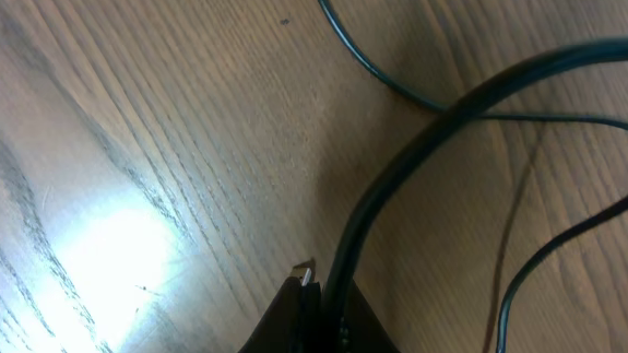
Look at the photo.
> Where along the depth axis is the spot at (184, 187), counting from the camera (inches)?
7.7 in.
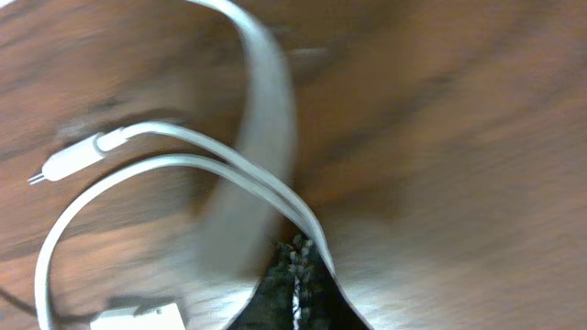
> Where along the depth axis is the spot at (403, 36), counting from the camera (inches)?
3.4 in.
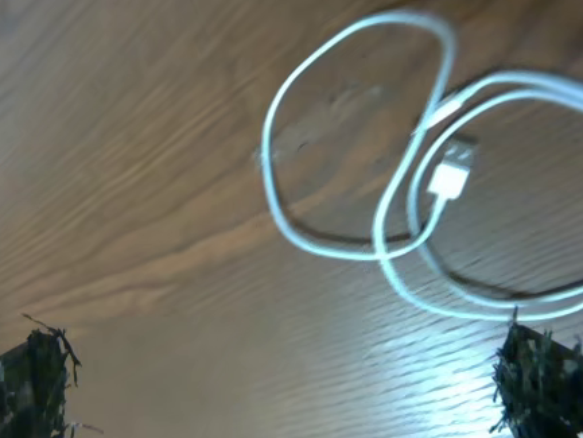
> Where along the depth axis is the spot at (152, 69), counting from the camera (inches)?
10.7 in.
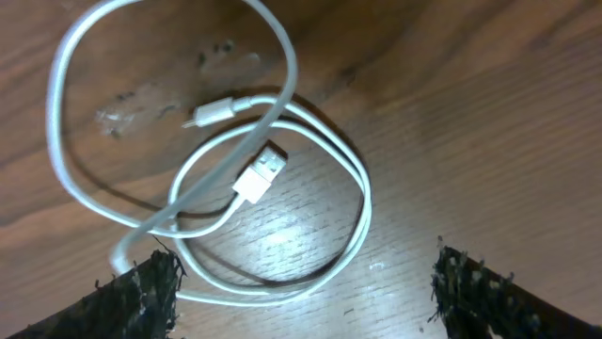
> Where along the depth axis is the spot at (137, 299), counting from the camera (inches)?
3.4 in.
